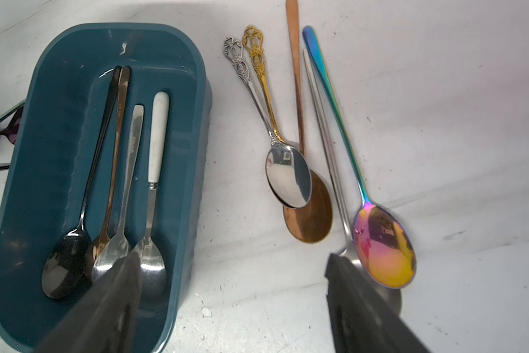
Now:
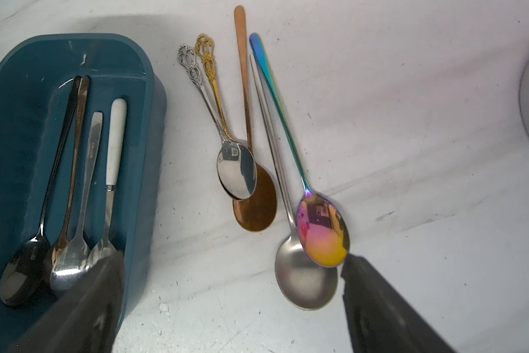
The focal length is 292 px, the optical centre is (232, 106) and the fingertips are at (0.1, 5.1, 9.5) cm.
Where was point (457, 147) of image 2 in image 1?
out of view
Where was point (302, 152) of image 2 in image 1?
[361, 159]
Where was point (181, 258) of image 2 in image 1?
[225, 263]
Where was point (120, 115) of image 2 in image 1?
[162, 109]
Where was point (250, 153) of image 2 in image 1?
[303, 158]
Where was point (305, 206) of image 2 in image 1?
[366, 221]
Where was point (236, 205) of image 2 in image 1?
[290, 213]
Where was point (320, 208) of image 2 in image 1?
[384, 225]
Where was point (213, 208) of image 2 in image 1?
[260, 212]
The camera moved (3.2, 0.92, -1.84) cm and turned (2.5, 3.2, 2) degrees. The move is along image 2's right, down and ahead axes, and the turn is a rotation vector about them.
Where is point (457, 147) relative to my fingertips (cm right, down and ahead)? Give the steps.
Same point in image 1: out of view, so can't triangulate
Estimated depth ≈ 24.9 cm
Right of the camera ≈ 19.3 cm
Down from the camera ≈ 3.3 cm
From the fingertips = (right, down, depth) − fingertips = (19.3, 3.3, 24.9) − (0.1, 5.1, 9.5) = (19.2, -1.8, 15.4) cm
If I closed now, would that point be between the fingertips? no
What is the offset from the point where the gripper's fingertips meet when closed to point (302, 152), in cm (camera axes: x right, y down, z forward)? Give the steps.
Same point in image 1: (361, 159)
Lens distortion: small
With the camera's turn undone = (361, 159) rotated by (-2.5, -3.2, -2) degrees = (345, 167)
Disparity in x = 345 − 302 = 43 px
Pixels from centre = 345 − 232 = 113 px
Depth = (focal length × move right − pixels from centre × move ahead) ÷ disparity = (292 × 3.2 − 113 × (-1.84)) ÷ 43 = (934.4 − (-207.92)) ÷ 43 = 1142.32 ÷ 43 = 26.6 cm
Right of the camera ≈ 6.4 cm
Down from the camera ≈ 4.0 cm
From the fingertips = (right, down, depth) − fingertips = (6.4, 4.0, 26.6) − (0.1, 5.1, 9.5) = (6.3, -1.1, 17.1) cm
If I closed now, would that point be between the fingertips? no
